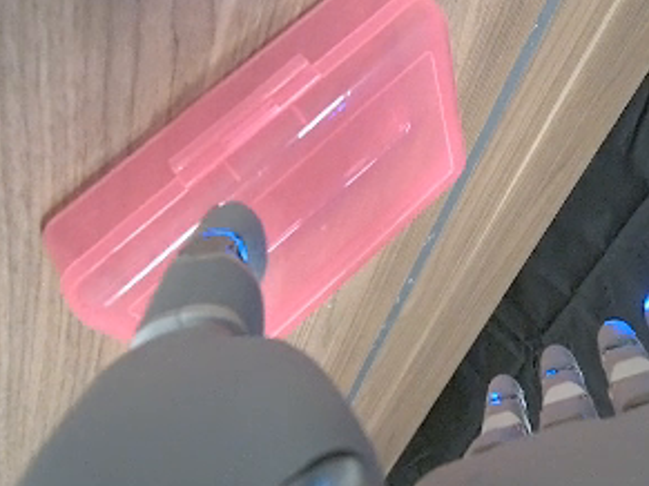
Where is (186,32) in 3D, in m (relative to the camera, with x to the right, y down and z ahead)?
(-0.054, -0.080, 0.235)

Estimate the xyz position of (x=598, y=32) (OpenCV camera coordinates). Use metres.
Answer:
(0.245, -0.173, 0.416)

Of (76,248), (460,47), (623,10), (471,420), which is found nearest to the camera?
(76,248)

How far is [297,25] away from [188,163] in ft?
0.268

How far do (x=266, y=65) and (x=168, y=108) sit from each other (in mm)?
47

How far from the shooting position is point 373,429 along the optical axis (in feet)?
2.293

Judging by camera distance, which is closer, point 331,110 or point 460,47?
point 331,110

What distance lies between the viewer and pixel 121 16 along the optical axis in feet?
0.720

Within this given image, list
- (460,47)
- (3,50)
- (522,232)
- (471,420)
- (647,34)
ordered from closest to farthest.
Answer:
(3,50) → (460,47) → (647,34) → (522,232) → (471,420)

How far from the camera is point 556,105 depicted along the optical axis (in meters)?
0.450

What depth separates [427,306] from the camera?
55.5 centimetres

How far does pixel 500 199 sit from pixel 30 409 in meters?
0.416

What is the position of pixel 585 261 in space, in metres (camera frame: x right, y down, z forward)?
(0.394, 0.025, 0.683)

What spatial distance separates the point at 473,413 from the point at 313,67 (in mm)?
778

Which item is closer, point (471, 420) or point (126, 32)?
point (126, 32)

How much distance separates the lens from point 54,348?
0.296 meters

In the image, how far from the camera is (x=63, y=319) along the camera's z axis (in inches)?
11.37

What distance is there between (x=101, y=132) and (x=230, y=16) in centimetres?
7.2

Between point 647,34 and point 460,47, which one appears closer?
point 460,47

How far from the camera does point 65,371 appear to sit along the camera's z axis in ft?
1.016

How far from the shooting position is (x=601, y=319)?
0.680 metres

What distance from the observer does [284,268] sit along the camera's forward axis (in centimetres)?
28.4

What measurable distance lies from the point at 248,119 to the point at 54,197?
0.295 feet
